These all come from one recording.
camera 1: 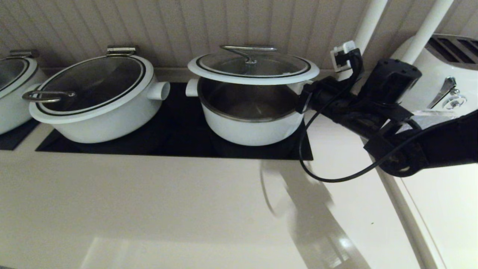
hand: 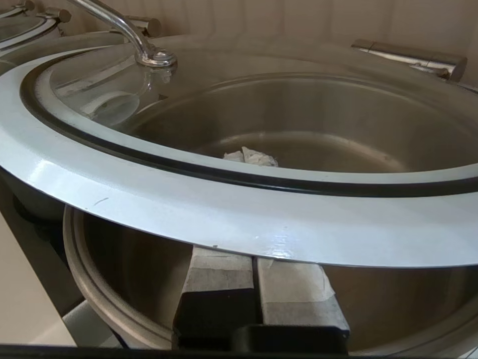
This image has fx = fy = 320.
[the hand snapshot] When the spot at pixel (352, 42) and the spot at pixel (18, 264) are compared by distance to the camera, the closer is the spot at pixel (18, 264).
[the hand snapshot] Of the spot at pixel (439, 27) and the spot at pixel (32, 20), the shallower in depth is the spot at pixel (439, 27).
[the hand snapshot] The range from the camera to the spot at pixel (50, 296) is 11.8 inches.
